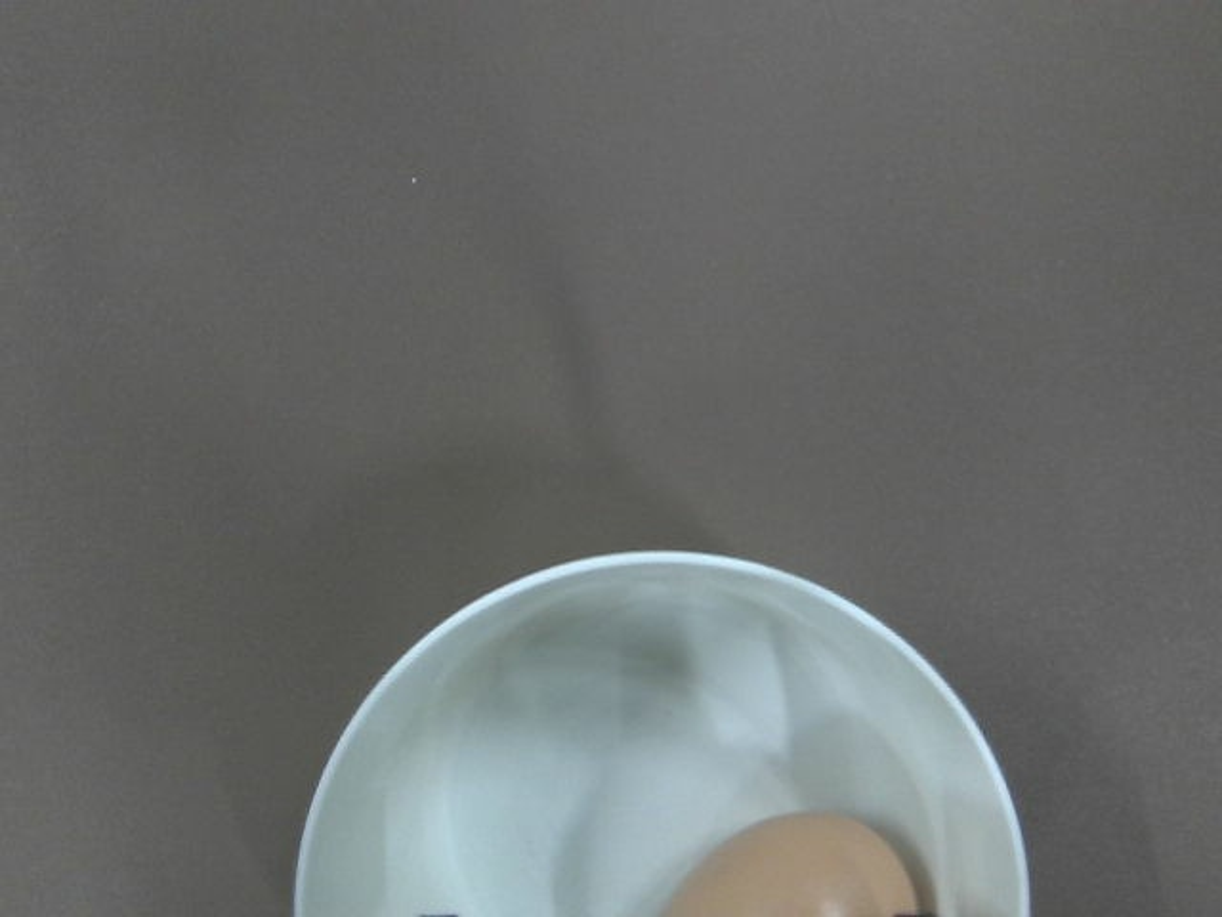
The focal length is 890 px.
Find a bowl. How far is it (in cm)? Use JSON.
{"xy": [480, 767], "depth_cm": 18.7}
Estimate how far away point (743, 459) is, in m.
0.188
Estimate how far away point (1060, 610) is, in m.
0.189
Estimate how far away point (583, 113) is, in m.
0.186
